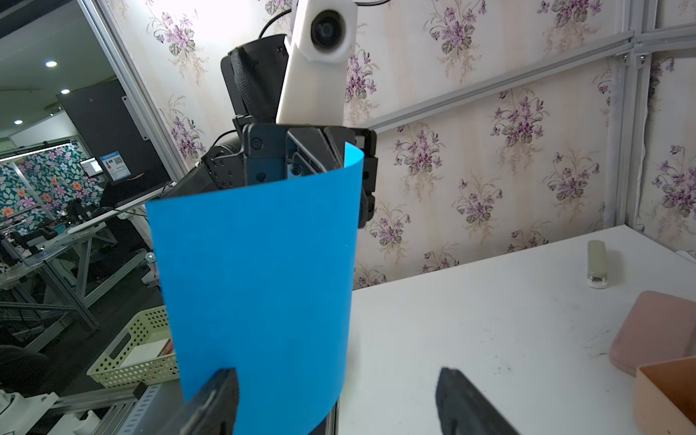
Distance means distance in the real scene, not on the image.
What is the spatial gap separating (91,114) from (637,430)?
1.18 metres

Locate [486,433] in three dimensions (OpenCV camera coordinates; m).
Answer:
(0.031, 0.045, 0.066)

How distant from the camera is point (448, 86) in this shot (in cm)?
66.0

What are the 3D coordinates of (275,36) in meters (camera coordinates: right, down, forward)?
(-0.061, -0.139, 0.237)

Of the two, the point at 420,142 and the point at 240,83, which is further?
the point at 420,142

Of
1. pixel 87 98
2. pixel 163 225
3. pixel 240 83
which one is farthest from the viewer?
pixel 87 98

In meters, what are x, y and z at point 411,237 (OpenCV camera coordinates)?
(0.172, 0.051, 0.804)

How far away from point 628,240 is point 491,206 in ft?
0.92

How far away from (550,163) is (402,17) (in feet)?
1.56

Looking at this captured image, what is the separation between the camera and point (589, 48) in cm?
61.4

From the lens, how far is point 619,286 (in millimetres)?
587

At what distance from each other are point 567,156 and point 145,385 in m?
1.16

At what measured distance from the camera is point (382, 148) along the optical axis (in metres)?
0.71

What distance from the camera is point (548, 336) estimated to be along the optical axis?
539 mm

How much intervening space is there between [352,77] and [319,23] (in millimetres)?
508

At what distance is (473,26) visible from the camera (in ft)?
2.02

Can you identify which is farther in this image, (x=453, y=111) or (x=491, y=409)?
(x=453, y=111)

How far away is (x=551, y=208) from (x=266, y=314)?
0.87 metres

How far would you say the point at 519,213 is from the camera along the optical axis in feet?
2.56

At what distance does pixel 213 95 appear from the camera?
25.70 inches

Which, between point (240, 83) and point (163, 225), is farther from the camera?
point (240, 83)

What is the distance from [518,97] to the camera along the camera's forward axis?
26.47 inches

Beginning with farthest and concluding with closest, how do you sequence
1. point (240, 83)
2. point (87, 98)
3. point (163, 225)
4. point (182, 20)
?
point (87, 98), point (182, 20), point (240, 83), point (163, 225)
